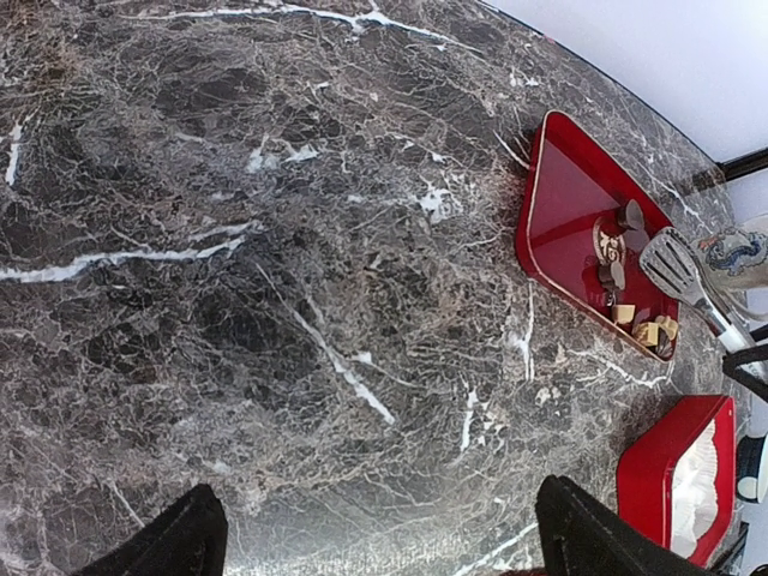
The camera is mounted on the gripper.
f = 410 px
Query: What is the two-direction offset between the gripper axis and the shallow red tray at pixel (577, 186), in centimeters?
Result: It's 18.0 cm to the right and 3.7 cm up.
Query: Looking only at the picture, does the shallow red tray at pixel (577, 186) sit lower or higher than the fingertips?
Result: The shallow red tray at pixel (577, 186) is higher in the picture.
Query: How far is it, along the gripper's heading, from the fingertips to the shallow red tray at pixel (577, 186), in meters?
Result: Looks like 0.281 m.
